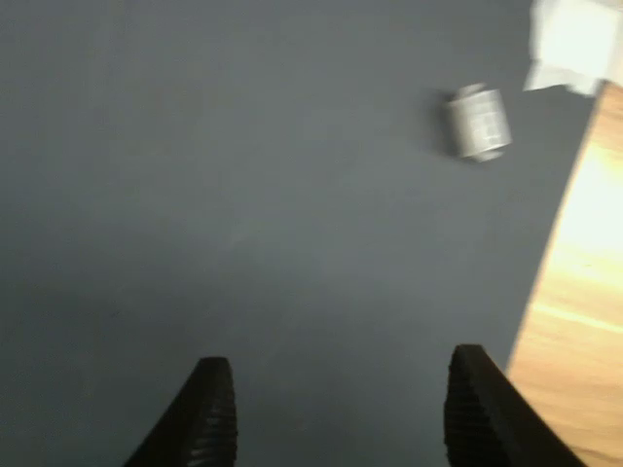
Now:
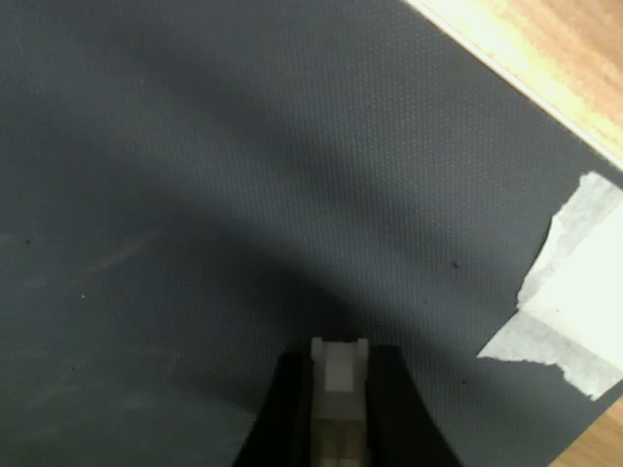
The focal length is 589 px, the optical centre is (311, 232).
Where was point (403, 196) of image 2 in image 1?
[462, 27]
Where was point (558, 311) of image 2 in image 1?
[550, 60]
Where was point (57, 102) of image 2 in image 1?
[310, 32]
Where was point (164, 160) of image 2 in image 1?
[358, 43]
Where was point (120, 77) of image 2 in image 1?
[333, 13]
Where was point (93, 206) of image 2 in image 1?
[333, 75]
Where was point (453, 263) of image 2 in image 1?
[495, 51]
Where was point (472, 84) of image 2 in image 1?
out of view
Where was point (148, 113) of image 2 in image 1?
[347, 25]
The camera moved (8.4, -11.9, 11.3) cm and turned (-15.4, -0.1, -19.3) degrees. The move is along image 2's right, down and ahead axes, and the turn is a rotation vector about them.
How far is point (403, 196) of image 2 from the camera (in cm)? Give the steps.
In image 1: (462, 27)
Lens distortion: small
Without the rotation = (462, 27) rotated by (15.4, 0.1, 19.3) degrees = (579, -96)
Disparity in y = -96 - 196 = -292 px
Pixels from centre = -96 - 232 = -328 px
Depth = (focal length * move down - pixels from centre * move ahead) / disparity = (589 * (-11.9) - (-328) * 11.3) / (-292) = (-7009.1 - (-3706.4)) / (-292) = -3302.7 / (-292) = 11.3 cm
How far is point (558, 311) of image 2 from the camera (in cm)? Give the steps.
In image 1: (550, 60)
Lens distortion: small
Without the rotation = (550, 60) rotated by (15.4, 0.1, 19.3) degrees = (652, -24)
Disparity in y = -24 - 311 = -335 px
Pixels from centre = -24 - 232 = -256 px
Depth = (focal length * move down - pixels from centre * move ahead) / disparity = (589 * (-11.9) - (-256) * 11.3) / (-335) = (-7009.1 - (-2892.8)) / (-335) = -4116.3 / (-335) = 12.3 cm
